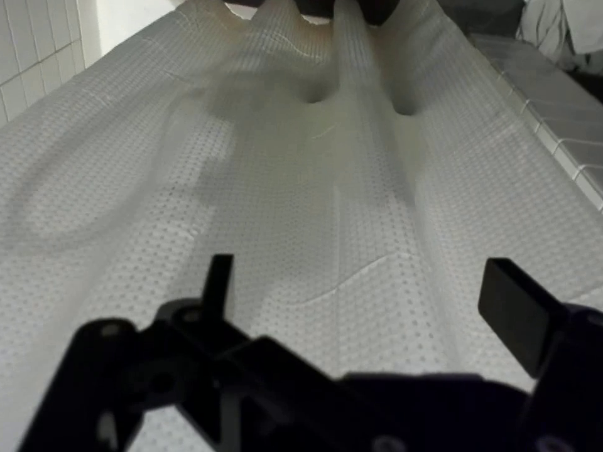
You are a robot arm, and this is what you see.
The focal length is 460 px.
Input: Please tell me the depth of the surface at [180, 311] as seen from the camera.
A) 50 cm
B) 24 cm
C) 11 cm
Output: C
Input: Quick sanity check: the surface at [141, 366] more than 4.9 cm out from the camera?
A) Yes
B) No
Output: A
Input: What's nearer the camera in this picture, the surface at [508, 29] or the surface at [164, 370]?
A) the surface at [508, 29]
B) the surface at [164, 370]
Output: B
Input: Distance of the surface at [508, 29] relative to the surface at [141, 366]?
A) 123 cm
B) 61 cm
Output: A
